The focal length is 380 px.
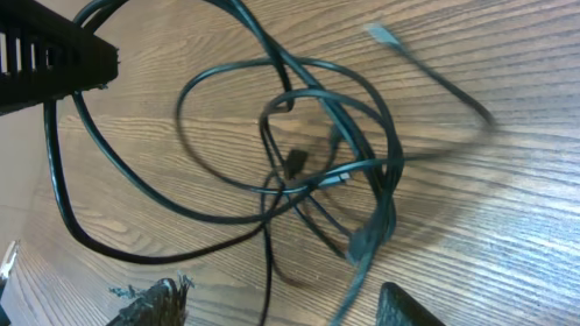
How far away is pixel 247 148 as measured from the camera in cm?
40.5

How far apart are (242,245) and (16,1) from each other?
28.2 centimetres

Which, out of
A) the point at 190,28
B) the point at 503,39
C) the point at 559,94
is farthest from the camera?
the point at 190,28

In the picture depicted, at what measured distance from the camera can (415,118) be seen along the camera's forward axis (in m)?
0.289

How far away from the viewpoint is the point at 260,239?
36.0cm

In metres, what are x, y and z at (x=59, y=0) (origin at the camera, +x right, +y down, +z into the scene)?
(-0.521, -0.368, 0.841)

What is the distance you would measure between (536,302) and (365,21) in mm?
256

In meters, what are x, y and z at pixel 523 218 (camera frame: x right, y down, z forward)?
(0.140, 0.033, 0.227)

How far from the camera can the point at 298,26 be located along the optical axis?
40.3cm

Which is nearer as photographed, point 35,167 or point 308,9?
point 308,9

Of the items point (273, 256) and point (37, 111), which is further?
point (37, 111)

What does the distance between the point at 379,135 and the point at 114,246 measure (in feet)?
1.387

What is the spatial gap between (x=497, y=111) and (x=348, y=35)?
15.7cm

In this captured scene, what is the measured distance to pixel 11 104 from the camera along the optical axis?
13.0 cm

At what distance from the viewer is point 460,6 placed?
28.8cm

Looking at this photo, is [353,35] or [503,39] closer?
[503,39]

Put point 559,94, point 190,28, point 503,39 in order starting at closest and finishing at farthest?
point 559,94 → point 503,39 → point 190,28

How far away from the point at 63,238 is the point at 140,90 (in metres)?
0.303

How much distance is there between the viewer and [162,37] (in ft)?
2.009

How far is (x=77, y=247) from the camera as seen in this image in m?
0.619

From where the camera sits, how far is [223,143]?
43.5 cm

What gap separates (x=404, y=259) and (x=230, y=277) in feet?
0.595

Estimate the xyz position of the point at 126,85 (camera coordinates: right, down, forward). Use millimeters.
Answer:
(-288, -136, 659)
